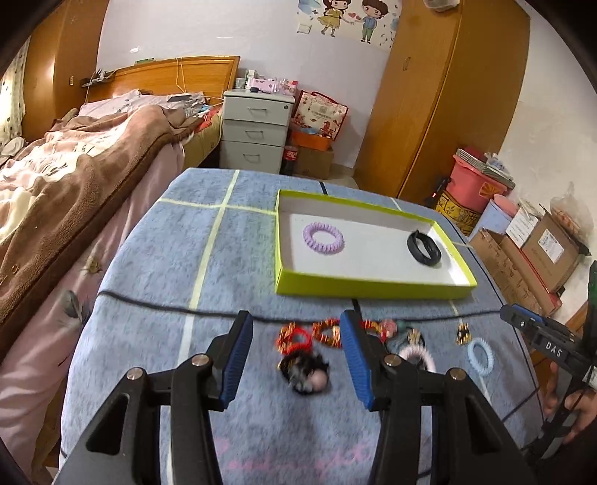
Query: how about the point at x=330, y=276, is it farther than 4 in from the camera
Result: Yes.
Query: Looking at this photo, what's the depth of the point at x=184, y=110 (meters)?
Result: 0.982 m.
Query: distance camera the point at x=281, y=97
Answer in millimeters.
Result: Looks like 1033 mm.
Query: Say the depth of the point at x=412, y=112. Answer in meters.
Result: About 0.905 m from the camera.
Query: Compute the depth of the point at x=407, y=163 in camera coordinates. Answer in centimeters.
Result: It's 98.2 cm away.
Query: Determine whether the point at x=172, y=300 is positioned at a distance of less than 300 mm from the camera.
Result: Yes.
